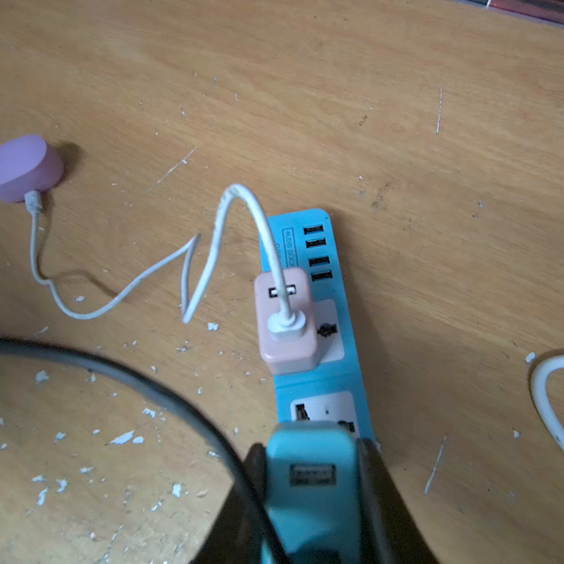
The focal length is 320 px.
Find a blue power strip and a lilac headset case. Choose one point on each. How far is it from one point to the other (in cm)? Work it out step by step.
Blue power strip: pixel (322, 392), depth ≈ 16.1 cm
Lilac headset case: pixel (19, 167), depth ≈ 25.0 cm
Offset across the image ≈ 27.2 cm
Depth offset = 25.0 - 16.1 = 8.9 cm
Total distance = sqrt(offset across the image^2 + depth offset^2) = sqrt(27.2^2 + 8.9^2) = 28.6 cm
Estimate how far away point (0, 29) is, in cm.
36.6
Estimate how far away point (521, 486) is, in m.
0.176
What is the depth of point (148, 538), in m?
0.177
